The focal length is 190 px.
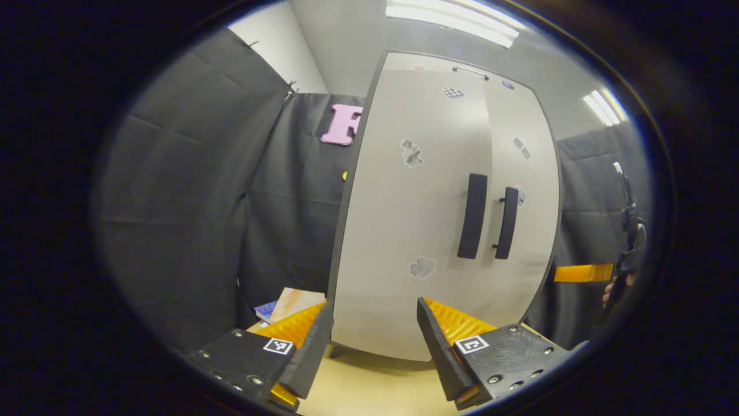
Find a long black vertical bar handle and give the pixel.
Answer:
(472, 215)

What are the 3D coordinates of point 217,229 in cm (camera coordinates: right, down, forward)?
(-73.0, 10.6, 65.8)

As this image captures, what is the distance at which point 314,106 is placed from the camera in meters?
1.011

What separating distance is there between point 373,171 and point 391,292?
0.957ft

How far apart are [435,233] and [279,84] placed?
1415 millimetres

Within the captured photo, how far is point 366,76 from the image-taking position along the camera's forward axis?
1775 mm

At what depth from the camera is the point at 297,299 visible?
2.104ft

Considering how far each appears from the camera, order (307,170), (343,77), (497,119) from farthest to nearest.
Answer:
(343,77) → (307,170) → (497,119)

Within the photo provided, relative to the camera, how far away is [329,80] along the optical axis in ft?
6.240

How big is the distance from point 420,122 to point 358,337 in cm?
59.9

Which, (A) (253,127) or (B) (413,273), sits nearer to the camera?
(B) (413,273)

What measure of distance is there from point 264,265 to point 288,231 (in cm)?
26.3

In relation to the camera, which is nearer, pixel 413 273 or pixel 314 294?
pixel 413 273

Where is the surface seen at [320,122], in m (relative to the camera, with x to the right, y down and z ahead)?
(-0.307, -0.619, 1.003)

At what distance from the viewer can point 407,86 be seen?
0.359 meters

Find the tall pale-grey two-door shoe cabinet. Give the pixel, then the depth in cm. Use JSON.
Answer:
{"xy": [444, 219], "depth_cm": 34.9}

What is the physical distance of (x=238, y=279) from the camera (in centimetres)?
78.9

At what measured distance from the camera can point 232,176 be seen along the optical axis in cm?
74.1

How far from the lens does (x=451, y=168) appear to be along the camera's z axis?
0.349 m
